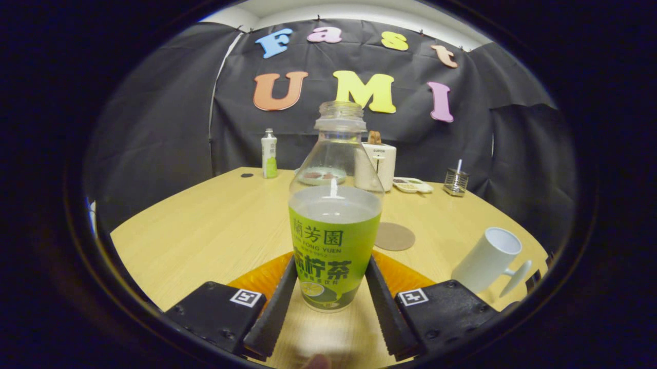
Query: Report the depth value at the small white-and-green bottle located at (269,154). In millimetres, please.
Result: It's 554mm away.
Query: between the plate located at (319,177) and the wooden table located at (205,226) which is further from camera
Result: The wooden table, I'd say.
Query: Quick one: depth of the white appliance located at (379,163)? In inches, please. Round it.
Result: Somewhere near 19in.
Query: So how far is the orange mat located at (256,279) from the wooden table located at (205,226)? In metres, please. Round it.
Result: Around 0.24m, point to point.
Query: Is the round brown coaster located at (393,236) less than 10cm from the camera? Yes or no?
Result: no
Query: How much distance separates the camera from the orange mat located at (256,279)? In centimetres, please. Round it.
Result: Estimated at 9cm.
